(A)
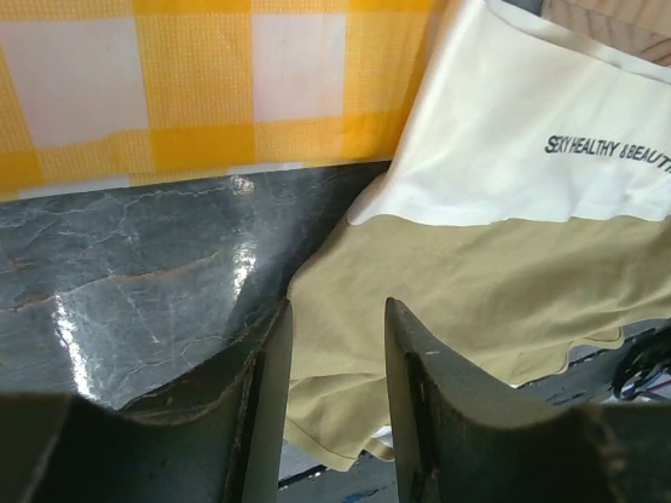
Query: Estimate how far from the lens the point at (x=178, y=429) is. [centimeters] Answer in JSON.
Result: {"answer_cm": 4.7}
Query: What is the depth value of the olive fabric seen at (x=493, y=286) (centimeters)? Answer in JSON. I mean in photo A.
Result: {"answer_cm": 24.6}
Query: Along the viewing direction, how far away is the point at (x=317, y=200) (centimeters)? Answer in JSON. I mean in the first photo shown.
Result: {"answer_cm": 16.2}
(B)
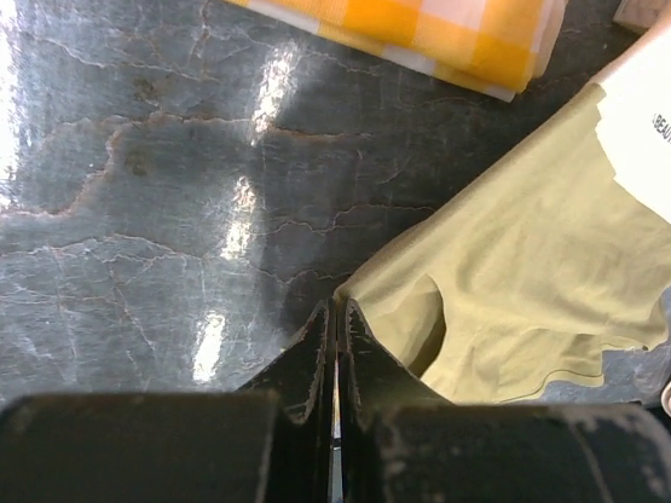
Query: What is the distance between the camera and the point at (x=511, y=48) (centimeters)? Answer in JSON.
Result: {"answer_cm": 17.7}
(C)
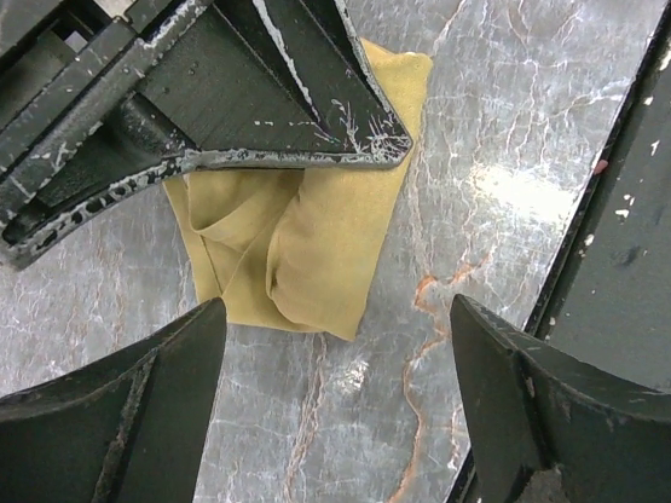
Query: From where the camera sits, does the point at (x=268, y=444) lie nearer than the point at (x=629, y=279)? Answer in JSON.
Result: {"answer": false}
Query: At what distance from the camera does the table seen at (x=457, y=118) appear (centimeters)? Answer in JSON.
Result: {"answer_cm": 18.2}
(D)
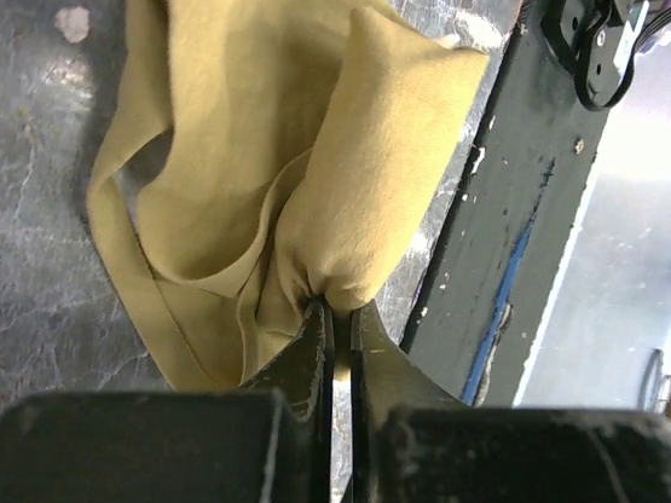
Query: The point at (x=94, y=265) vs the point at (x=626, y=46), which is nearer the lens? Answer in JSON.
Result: {"answer": "point at (x=94, y=265)"}
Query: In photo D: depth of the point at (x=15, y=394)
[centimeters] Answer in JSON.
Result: {"answer_cm": 10.8}
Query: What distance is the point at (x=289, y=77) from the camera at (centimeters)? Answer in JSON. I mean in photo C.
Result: {"answer_cm": 12.3}
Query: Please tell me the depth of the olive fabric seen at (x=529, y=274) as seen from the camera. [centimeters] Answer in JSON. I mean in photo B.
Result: {"answer_cm": 26.4}
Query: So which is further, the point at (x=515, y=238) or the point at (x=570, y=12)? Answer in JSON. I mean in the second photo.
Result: {"answer": "point at (x=515, y=238)"}
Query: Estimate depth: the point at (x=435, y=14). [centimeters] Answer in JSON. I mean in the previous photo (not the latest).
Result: {"answer_cm": 18.5}
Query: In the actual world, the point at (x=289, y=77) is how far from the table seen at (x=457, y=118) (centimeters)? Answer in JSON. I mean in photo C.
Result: {"answer_cm": 8.4}
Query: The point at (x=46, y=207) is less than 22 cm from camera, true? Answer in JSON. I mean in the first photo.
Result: {"answer": true}
